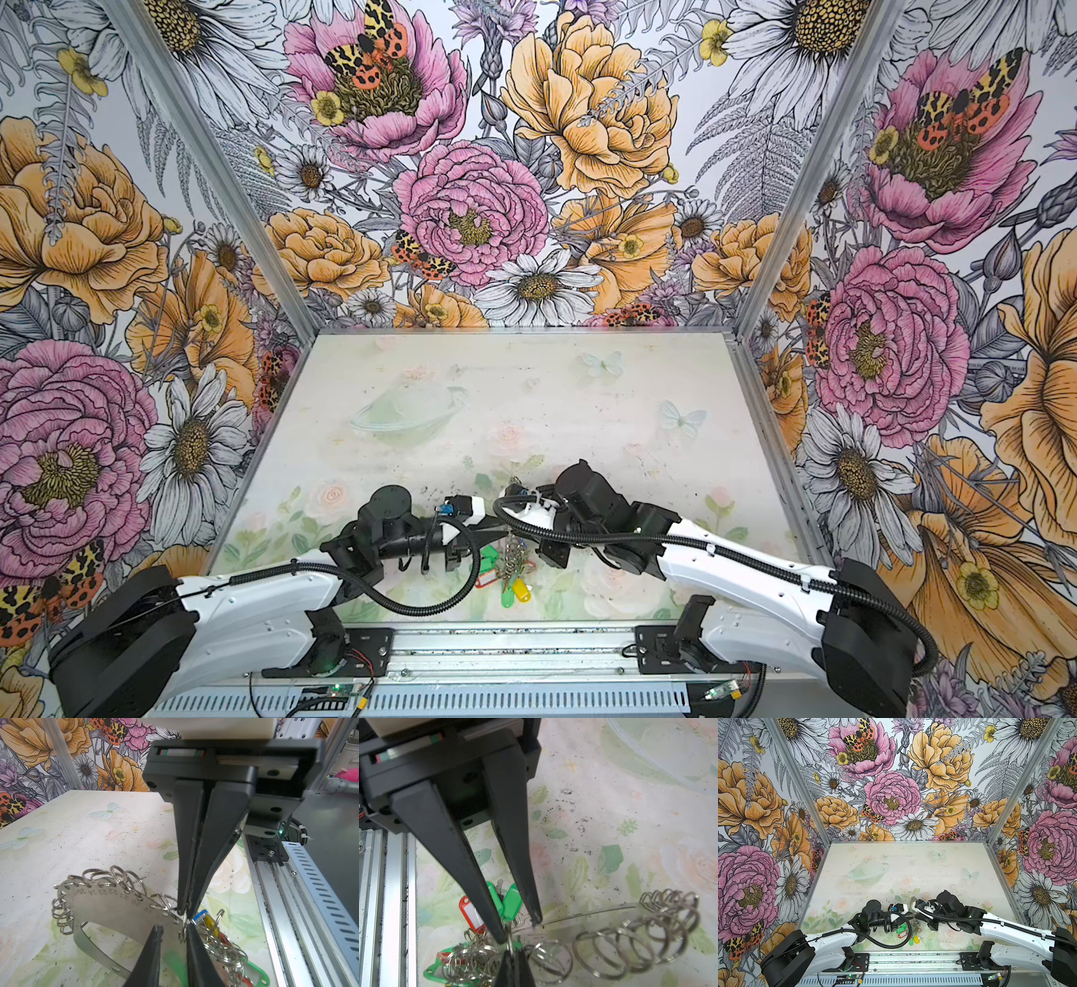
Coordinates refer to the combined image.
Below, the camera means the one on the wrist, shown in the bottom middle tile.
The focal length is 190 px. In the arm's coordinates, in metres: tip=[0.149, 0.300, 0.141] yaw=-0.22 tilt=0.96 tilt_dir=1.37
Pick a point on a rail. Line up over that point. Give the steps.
Rail: pixel (394, 907)
Where the gripper would land: (514, 960)
Gap right in the picture: about -0.152 m
Gap up in the picture: about 0.057 m
Picture right, in the arm's axes = (cos(yaw), sin(yaw)) = (cos(-0.22), sin(-0.22)) = (0.976, -0.218)
Picture up, in the arm's axes = (-sin(yaw), cos(yaw)) = (0.218, 0.976)
Move = gap right * picture right + gap up * picture up = -0.152 * (0.976, -0.218) + 0.057 * (0.218, 0.976) = (-0.136, 0.089) m
New position = tip + move = (0.149, 0.300) + (-0.136, 0.089) = (0.013, 0.389) m
Distance to move = sqrt((-0.136)^2 + 0.089^2) = 0.163 m
Lined up before the move (within 0.02 m)? 0.163 >= 0.02, so no
